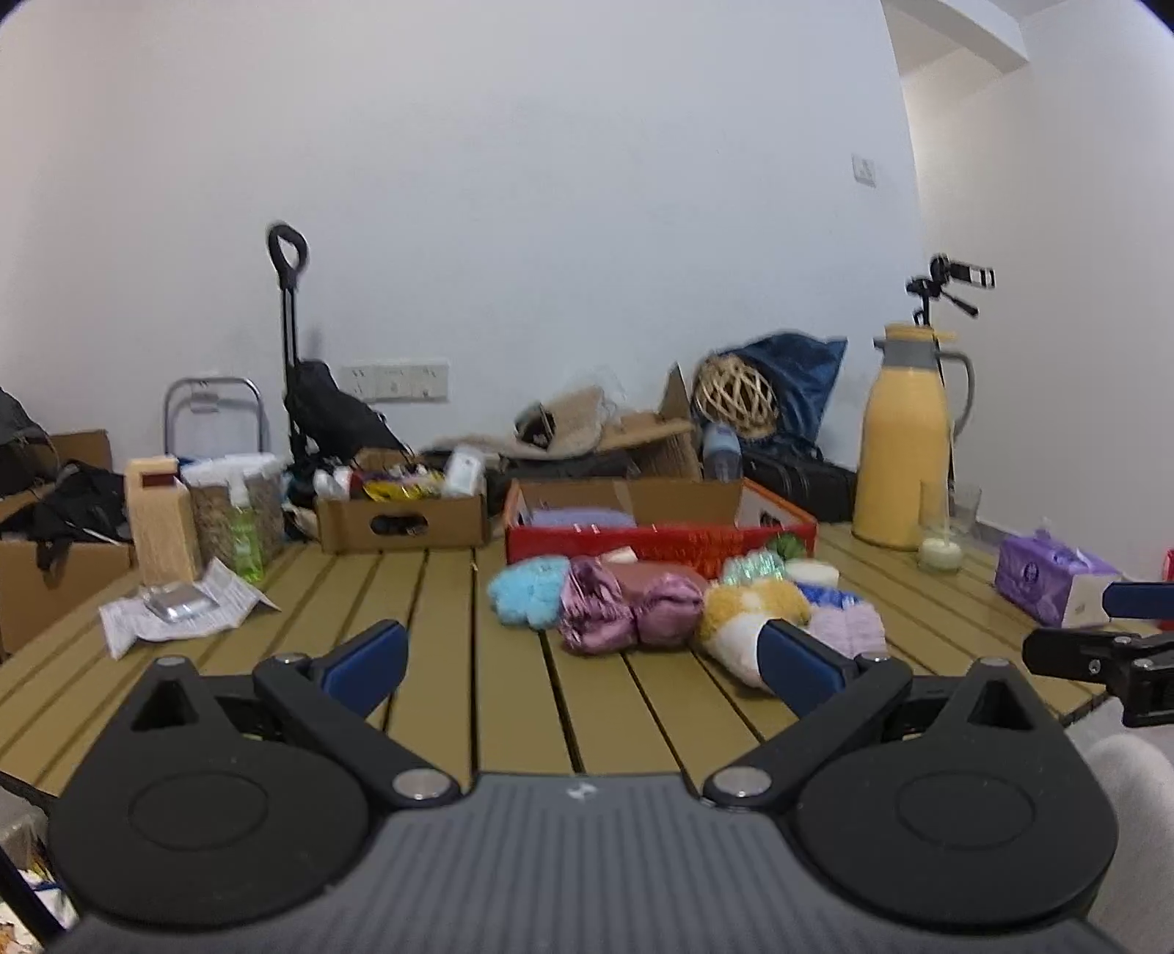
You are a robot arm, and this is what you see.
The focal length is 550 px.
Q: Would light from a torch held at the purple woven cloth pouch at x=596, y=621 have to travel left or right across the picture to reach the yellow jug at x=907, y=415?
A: right
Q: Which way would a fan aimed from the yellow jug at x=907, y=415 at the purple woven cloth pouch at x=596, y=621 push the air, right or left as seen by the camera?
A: left
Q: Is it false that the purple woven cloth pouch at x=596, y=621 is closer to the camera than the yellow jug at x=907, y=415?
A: no
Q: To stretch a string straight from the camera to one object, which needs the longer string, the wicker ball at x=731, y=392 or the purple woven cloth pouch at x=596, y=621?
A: the wicker ball
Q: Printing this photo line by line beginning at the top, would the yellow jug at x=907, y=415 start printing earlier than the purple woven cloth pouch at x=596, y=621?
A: yes
